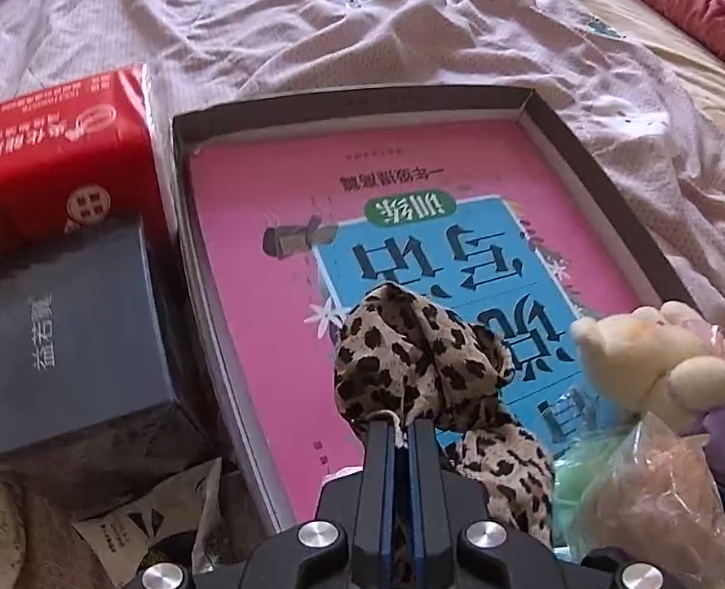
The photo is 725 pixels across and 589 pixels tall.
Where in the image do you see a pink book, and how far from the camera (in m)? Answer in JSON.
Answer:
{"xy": [263, 242], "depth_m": 0.224}

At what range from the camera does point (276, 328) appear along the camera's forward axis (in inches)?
8.05

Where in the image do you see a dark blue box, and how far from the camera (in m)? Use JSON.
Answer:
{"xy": [76, 340], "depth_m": 0.133}

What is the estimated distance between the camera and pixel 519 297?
236 millimetres

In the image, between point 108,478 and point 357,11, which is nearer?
point 108,478

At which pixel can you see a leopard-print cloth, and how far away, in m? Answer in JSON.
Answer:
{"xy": [410, 356], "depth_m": 0.127}

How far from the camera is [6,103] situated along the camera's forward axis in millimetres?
159

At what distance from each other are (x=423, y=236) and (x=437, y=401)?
13.2 cm

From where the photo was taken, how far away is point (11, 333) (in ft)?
0.43

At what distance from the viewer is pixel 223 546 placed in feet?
0.51

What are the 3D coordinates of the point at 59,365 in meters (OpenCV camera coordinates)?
(-0.091, 0.020, 0.129)

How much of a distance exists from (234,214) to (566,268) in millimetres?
172

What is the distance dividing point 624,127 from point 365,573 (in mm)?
371

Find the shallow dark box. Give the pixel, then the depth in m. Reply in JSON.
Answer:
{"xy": [565, 144], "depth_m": 0.279}

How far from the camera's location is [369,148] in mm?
267

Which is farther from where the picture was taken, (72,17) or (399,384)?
(72,17)

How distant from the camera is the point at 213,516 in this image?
0.15 meters

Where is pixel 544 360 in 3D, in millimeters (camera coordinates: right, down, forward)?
(84, 31, 219)

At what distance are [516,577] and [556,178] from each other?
0.27m

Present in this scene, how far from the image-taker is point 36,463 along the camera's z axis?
123 mm
